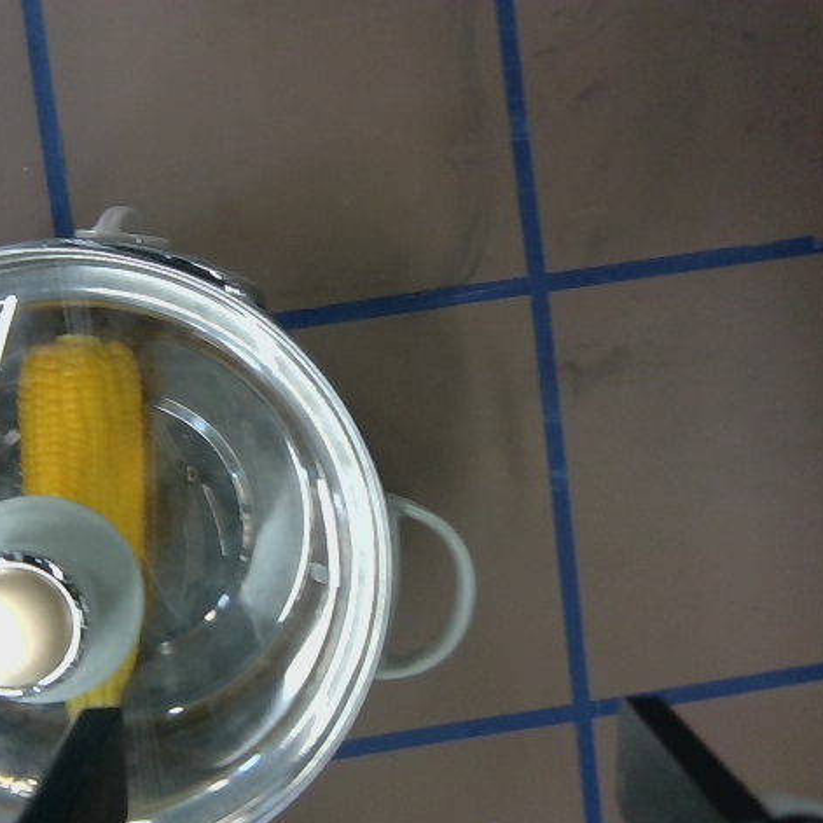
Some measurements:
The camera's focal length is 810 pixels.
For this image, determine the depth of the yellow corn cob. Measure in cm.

31.8

